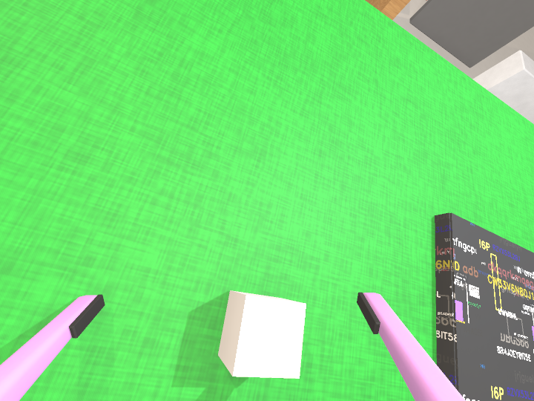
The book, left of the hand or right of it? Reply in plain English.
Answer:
My answer: right.
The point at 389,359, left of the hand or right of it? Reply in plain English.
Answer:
My answer: right.
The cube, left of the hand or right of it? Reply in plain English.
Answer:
My answer: right.
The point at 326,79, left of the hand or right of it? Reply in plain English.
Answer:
My answer: right.
